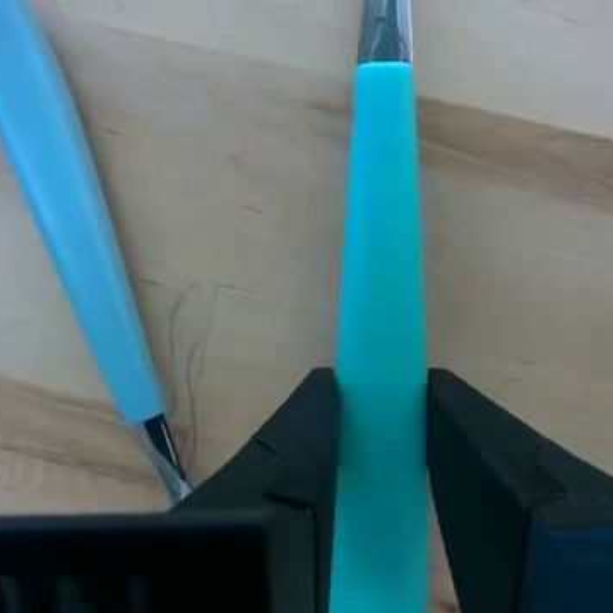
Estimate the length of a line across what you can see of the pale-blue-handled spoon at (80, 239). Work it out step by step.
Real size ≈ 1.3 cm
Edge pixels: (49, 254), (114, 225)
Size in pixels = sqrt((114 - 49)^2 + (254 - 225)^2) = 71 px
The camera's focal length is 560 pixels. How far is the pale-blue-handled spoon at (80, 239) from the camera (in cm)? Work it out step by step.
Depth = focal length * real size / size in pixels = 560 * 1.3 / 71 = 10.3 cm
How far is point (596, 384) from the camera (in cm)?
10.2
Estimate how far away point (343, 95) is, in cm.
9.9
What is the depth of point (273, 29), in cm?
9.8
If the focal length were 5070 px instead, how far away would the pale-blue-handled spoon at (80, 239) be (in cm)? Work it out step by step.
Depth = focal length * real size / size in pixels = 5070 * 1.3 / 71 = 92.8 cm
